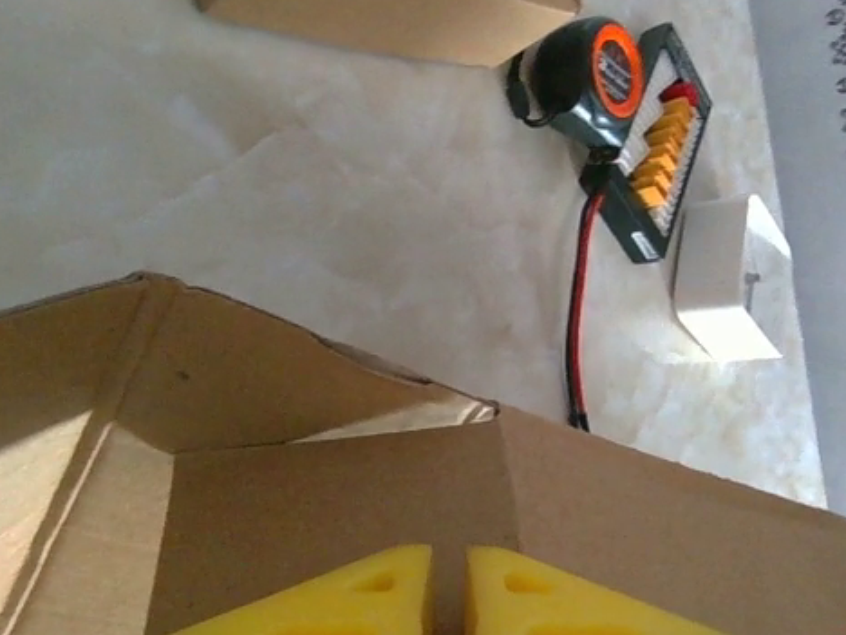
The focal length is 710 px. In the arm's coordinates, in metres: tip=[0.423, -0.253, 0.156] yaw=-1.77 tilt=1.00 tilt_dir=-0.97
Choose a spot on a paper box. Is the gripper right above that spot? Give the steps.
Paper box: pixel (333, 500)
Going straight down, the gripper lands at: (63, 519)
Error right in the picture ≈ -0.005 m (as if seen from straight overhead; perspective puts the point's pixel right of the landing spot)
Error up in the picture ≈ 0.010 m
Picture right, in the arm's axes = (cos(yaw), sin(yaw)) = (cos(-1.77), sin(-1.77)) = (-0.198, -0.980)
Picture up, in the arm's axes = (-sin(yaw), cos(yaw)) = (0.980, -0.198)
Move = error right × picture right + error up × picture up = -0.005 × (-0.198, -0.980) + 0.010 × (0.980, -0.198) = (0.011, 0.003) m
New position = tip + move = (0.423, -0.253) + (0.011, 0.003) = (0.434, -0.250) m
Distance to move = √(0.011² + 0.003²) = 0.011 m
Lined up (within 0.02 m)? 0.011 < 0.02, so yes
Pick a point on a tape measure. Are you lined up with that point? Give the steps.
Tape measure: pixel (584, 64)
Going straight down, the gripper lands at: (63, 519)
Error right in the picture ≈ 0.189 m
Error up in the picture ≈ 0.196 m
Picture right, in the arm's axes = (cos(yaw), sin(yaw)) = (cos(-1.77), sin(-1.77)) = (-0.198, -0.980)
Picture up, in the arm's axes = (-sin(yaw), cos(yaw)) = (0.980, -0.198)
Move = error right × picture right + error up × picture up = 0.189 × (-0.198, -0.980) + 0.196 × (0.980, -0.198) = (0.155, -0.224) m
New position = tip + move = (0.423, -0.253) + (0.155, -0.224) = (0.578, -0.477) m
Distance to move = √(0.155² + (-0.224)²) = 0.272 m
Lined up (within 0.02 m)? 0.272 ≥ 0.02, so no
